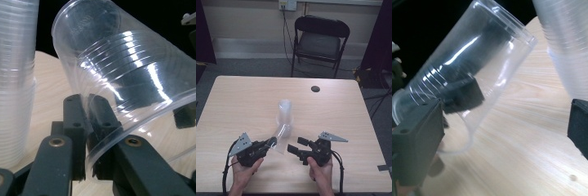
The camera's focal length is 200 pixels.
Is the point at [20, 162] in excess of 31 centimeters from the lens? no
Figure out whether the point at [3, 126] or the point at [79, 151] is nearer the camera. the point at [79, 151]
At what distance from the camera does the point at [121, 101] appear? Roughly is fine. 8 centimeters
